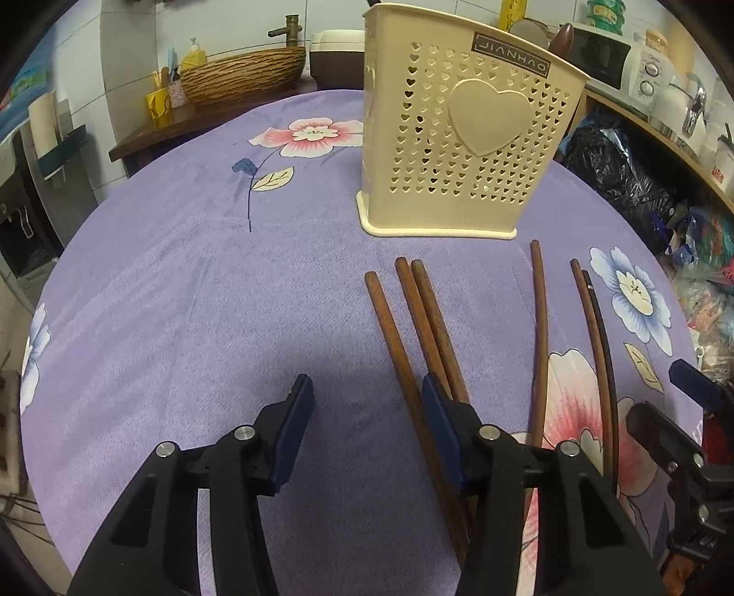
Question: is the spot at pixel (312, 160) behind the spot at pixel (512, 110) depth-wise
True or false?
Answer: true

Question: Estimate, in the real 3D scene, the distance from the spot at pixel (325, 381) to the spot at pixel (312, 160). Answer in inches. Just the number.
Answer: 9.2

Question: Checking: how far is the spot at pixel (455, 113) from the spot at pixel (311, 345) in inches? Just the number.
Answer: 5.8

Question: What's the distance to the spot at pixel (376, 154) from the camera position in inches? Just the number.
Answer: 5.8

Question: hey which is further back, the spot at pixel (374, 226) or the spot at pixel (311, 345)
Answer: spot at pixel (374, 226)

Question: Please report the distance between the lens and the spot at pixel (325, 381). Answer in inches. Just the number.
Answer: 5.0

